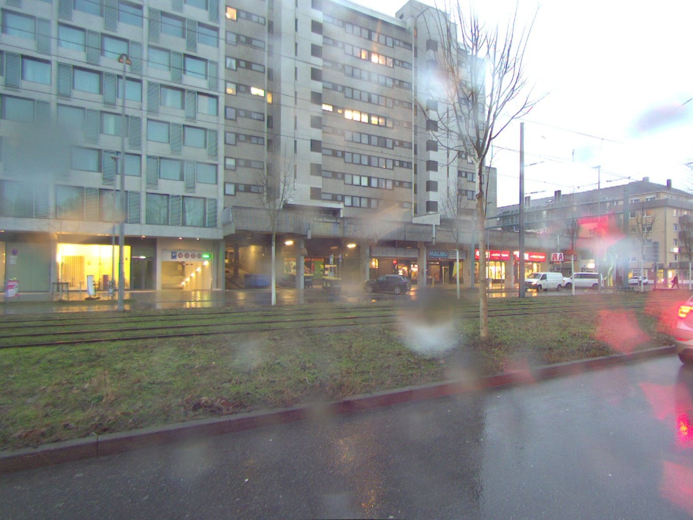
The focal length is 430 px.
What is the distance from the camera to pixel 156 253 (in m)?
36.2

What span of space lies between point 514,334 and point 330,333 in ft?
11.9

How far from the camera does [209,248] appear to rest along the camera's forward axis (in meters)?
38.5

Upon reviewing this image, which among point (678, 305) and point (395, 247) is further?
point (395, 247)

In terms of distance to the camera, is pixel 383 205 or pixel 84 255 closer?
pixel 84 255

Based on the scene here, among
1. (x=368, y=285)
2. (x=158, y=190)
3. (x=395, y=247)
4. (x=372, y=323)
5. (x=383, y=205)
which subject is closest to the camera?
(x=372, y=323)

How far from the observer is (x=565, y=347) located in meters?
7.08

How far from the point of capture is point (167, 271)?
2112 inches

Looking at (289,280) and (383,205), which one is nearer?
(289,280)

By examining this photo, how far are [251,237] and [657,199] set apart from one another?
75.7 meters

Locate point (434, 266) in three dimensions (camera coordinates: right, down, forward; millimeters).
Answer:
(11479, 866, 55246)

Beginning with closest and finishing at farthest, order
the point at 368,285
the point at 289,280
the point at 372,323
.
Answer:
the point at 372,323 → the point at 368,285 → the point at 289,280

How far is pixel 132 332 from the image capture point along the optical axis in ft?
28.0

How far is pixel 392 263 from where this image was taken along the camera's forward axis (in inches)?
2045

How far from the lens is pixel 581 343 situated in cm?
715

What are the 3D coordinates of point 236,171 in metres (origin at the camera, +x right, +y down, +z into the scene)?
(-12.51, -9.64, 49.14)

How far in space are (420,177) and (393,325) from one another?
177 feet

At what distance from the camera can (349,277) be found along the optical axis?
49.4m

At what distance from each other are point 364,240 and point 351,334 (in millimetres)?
35733

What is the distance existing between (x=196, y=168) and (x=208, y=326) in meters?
31.1

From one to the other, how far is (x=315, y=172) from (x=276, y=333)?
4440cm

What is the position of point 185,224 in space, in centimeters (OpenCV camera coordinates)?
(-1303, -274, 3511)

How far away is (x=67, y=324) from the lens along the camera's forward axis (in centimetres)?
977
